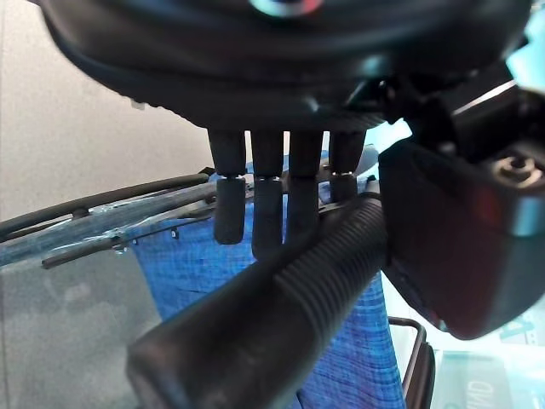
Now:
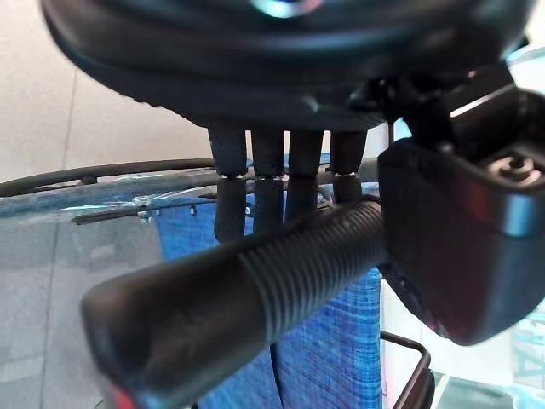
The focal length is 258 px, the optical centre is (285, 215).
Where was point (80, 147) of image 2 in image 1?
[36, 183]
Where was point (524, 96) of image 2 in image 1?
on the gripper
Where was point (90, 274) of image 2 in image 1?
[68, 320]
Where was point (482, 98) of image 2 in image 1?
moved
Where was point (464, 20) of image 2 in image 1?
on the gripper
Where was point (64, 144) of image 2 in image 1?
[18, 182]
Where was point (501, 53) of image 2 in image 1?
on the gripper
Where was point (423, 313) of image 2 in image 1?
on the gripper
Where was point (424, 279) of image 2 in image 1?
on the gripper
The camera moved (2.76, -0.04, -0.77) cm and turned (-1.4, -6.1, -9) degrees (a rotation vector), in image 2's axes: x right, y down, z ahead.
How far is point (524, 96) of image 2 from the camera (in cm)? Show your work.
Match in image 1: it moves with the camera, so can't triangulate
Depth by eye ≈ 5.5 cm
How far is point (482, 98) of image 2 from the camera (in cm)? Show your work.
Match in image 1: it moved, so can't triangulate
Depth by eye ≈ 5.4 cm
